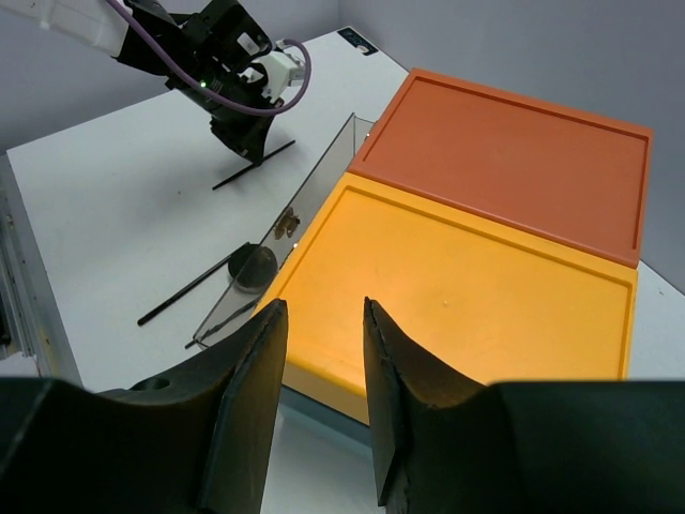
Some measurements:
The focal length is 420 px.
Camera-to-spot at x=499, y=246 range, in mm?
309 millimeters
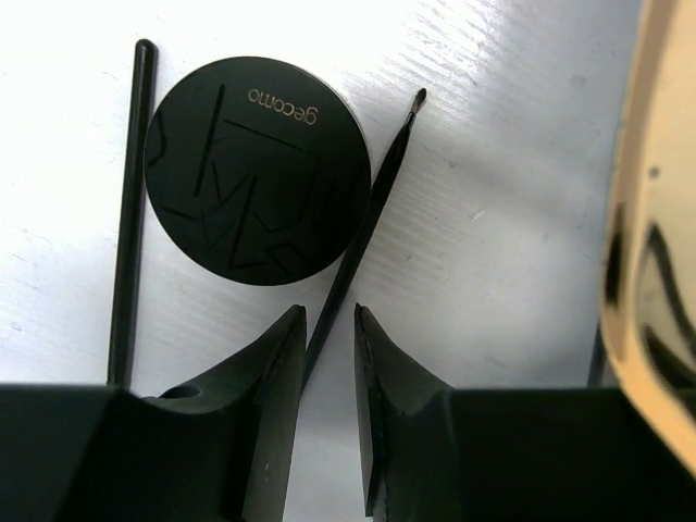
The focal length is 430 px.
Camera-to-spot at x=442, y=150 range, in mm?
135 millimeters
